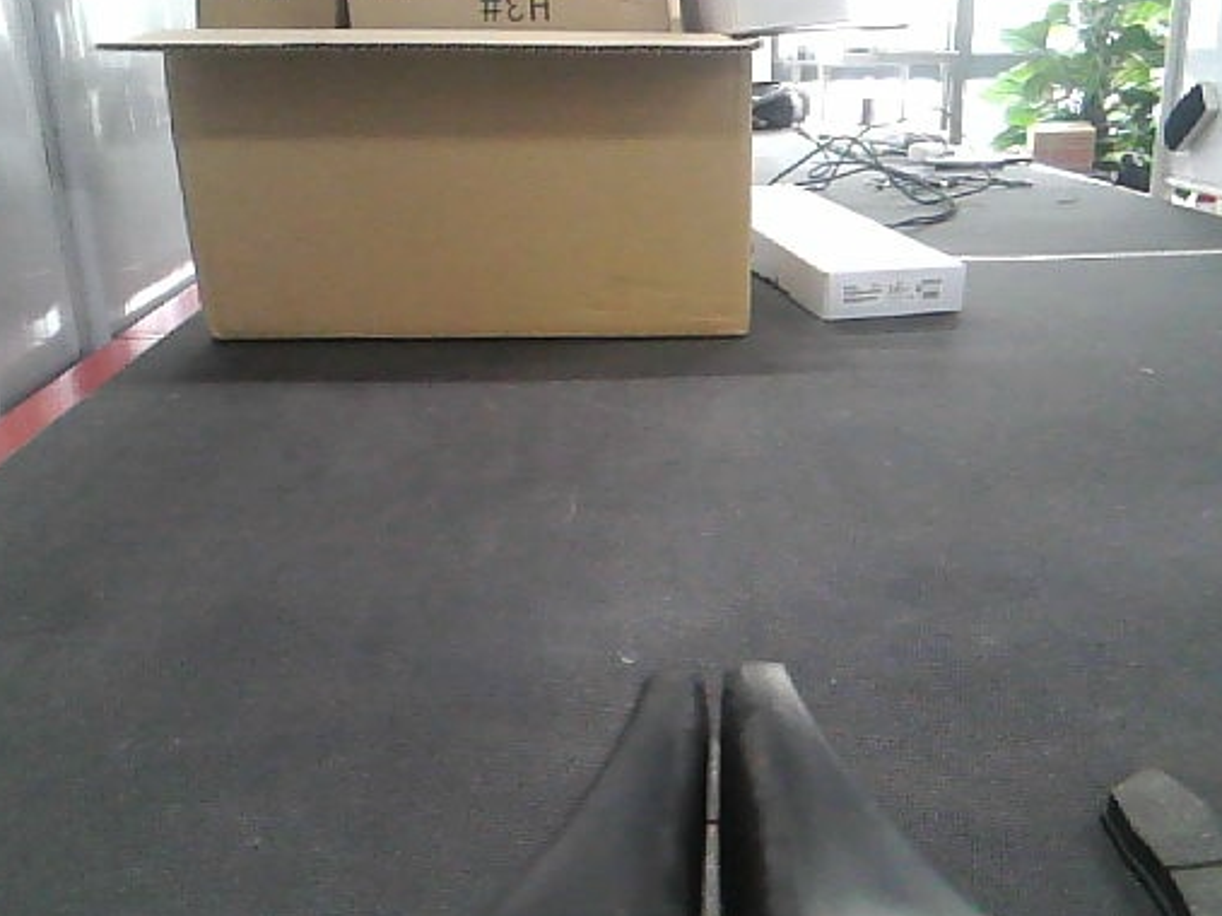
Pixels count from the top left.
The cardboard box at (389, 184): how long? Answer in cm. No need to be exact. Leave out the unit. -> 45
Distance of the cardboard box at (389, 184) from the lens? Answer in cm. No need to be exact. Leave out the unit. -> 96
